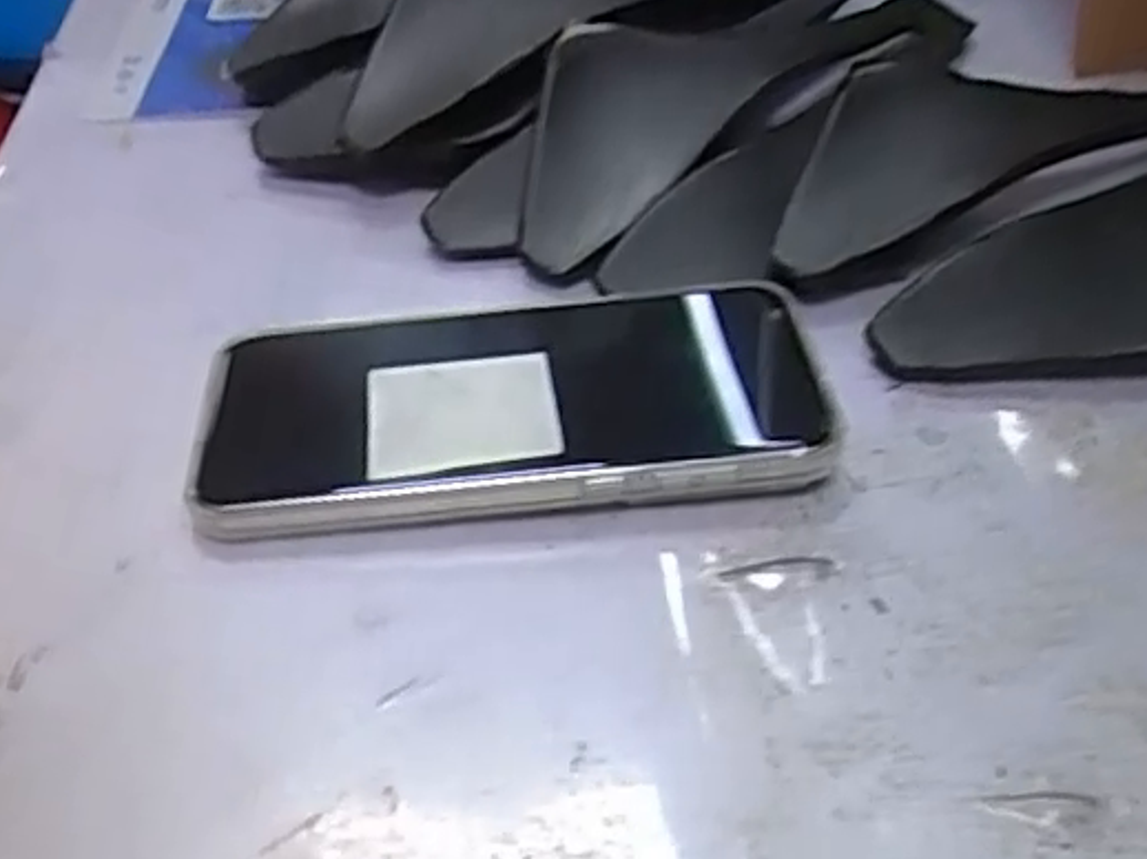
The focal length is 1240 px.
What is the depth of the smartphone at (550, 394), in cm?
33.4
